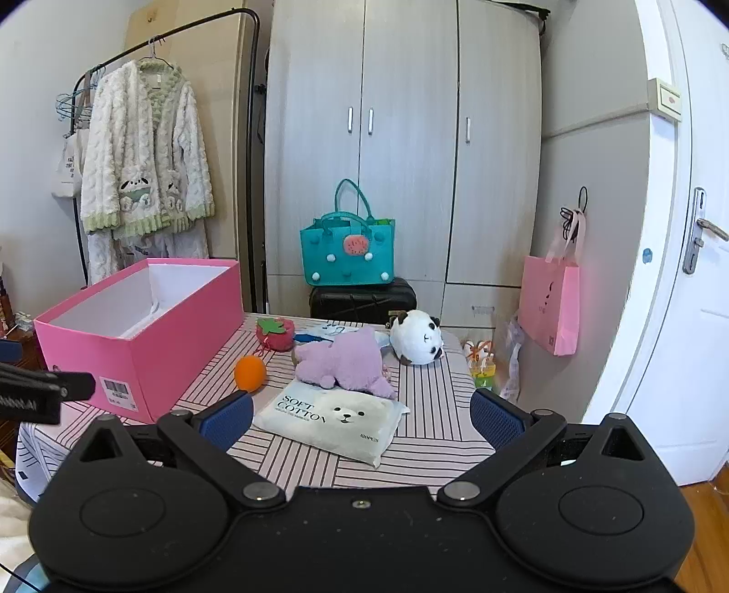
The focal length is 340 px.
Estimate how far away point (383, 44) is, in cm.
90.3
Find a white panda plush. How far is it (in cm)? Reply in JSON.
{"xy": [416, 338], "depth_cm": 42.7}
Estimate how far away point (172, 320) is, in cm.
33.5
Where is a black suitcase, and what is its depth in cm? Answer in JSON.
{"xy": [337, 303], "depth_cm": 105.3}
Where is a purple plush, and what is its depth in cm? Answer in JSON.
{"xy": [350, 361], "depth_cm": 37.3}
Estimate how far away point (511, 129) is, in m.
1.007
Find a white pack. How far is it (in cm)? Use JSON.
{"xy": [355, 425], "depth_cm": 31.4}
